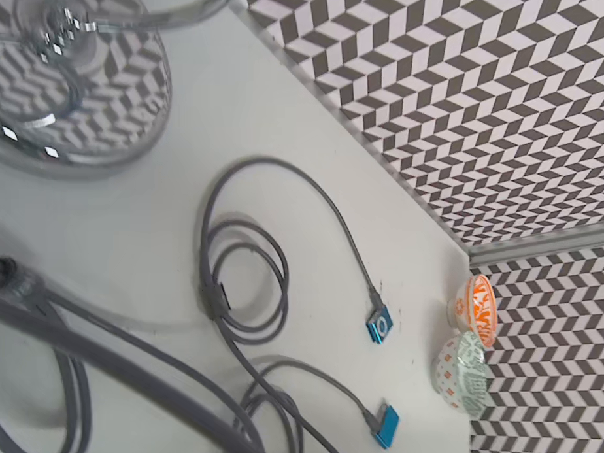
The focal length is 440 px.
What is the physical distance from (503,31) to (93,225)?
0.39 m

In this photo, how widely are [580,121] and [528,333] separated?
1.317 feet

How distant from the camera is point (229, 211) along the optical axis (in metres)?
0.41

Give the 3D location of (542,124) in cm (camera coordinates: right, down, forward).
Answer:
(30.1, -11.8, 51.7)

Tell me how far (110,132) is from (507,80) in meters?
0.39

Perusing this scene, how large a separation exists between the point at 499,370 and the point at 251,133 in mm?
612

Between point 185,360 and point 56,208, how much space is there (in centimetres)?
12.8

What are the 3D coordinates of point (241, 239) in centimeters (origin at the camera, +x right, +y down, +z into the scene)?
(-5.0, 1.4, 41.8)

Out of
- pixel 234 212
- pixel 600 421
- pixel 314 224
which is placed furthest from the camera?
pixel 600 421

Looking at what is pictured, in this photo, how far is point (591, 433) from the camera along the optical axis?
2.056ft

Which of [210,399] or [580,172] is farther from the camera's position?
[580,172]

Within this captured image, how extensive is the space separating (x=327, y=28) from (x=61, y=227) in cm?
30.0

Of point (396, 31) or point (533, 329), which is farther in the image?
point (533, 329)

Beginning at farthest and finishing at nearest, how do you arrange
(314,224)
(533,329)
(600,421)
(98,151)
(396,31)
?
(533,329) > (600,421) > (314,224) > (396,31) > (98,151)

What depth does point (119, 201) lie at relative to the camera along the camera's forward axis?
33.6cm

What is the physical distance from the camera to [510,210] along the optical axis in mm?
692

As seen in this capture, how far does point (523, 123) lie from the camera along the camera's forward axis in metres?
0.52

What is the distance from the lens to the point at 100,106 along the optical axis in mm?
317

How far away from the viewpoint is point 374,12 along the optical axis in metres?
0.43

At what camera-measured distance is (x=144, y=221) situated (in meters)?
0.35

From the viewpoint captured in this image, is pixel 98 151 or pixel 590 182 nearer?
pixel 98 151

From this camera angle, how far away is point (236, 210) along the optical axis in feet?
1.38

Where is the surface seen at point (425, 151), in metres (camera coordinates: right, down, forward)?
(0.176, -0.094, 0.597)
